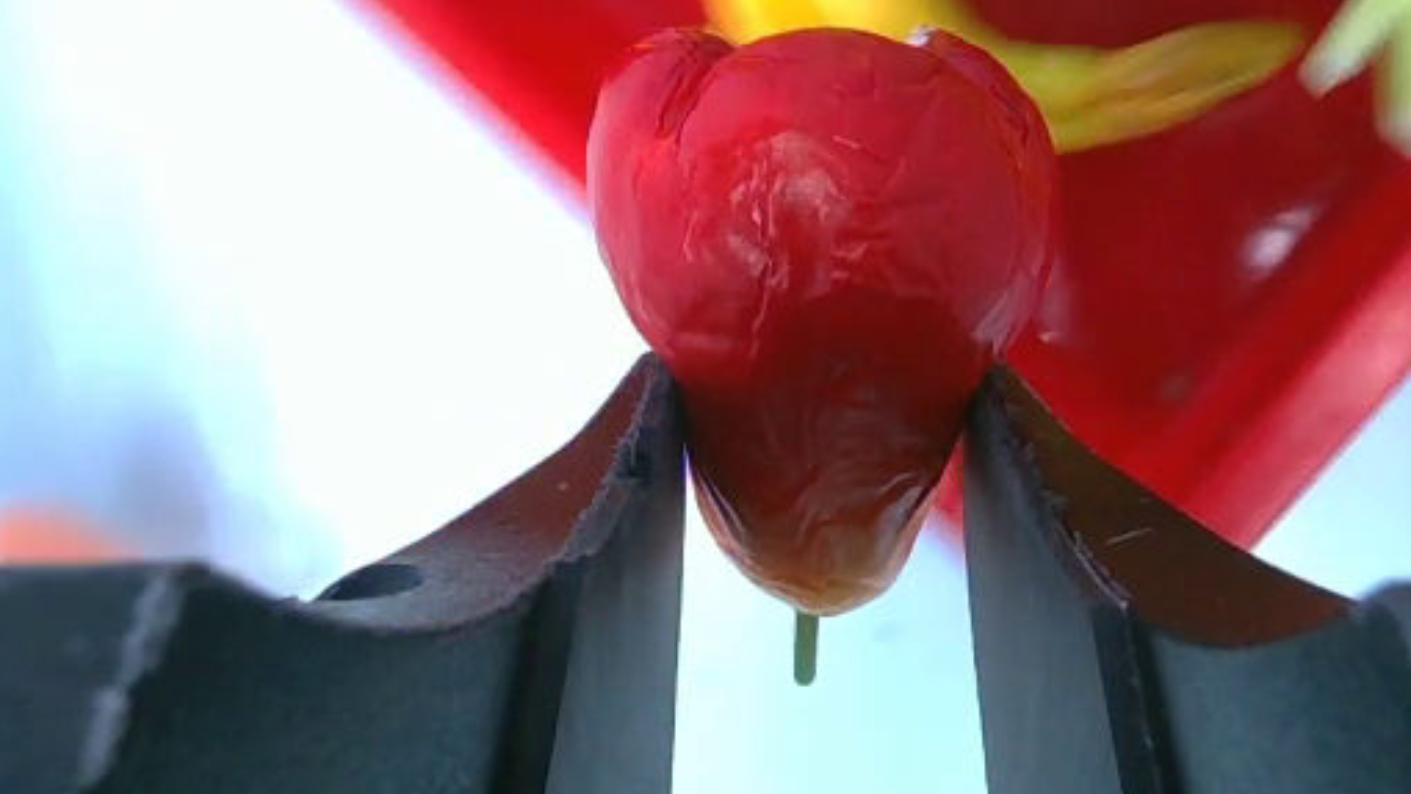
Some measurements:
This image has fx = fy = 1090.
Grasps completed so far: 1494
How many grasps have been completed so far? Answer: 1494 grasps have been completed so far.
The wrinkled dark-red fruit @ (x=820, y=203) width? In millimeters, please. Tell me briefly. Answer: The real width of the wrinkled dark-red fruit @ (x=820, y=203) is roughly 44 mm.
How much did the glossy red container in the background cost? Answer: Can't tell from the photo.
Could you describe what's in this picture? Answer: A dark gripper holds a wrinkled red fruit-like object with a short stem, with a glossy red container holding something yellow behind it and a bright pale surface below.
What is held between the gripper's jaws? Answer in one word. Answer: Fruit
